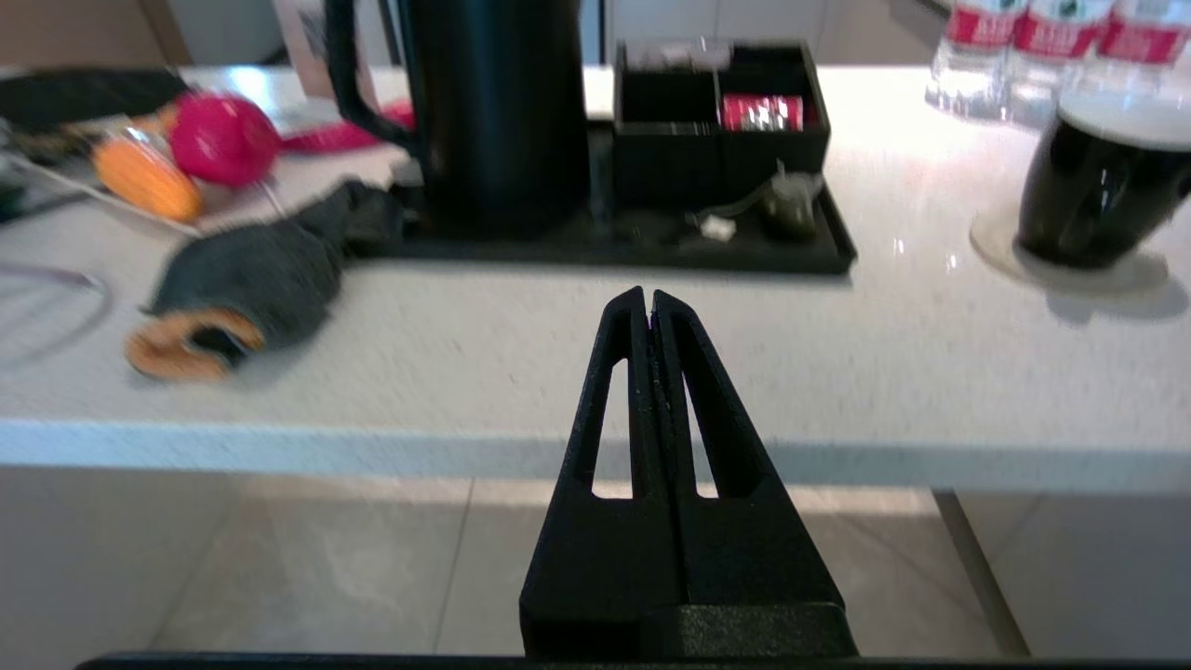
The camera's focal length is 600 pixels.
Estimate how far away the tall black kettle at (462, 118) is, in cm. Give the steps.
True size: about 18.0 cm
Edge pixels: (344, 118), (585, 118)
Size in pixels = 585 - 344 = 241 px
Distance = focal length * true size / size in pixels = 600 * 18.0 / 241 = 44.8 cm
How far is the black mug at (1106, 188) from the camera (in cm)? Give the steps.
True size: about 11.4 cm
Edge pixels: (1094, 268), (1122, 93)
Size in pixels = sqrt((1122 - 1094)^2 + (268 - 93)^2) = 177 px
Distance = focal length * true size / size in pixels = 600 * 11.4 / 177 = 38.6 cm
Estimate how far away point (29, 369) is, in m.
0.360
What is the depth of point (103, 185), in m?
0.527
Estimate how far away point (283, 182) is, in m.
0.525
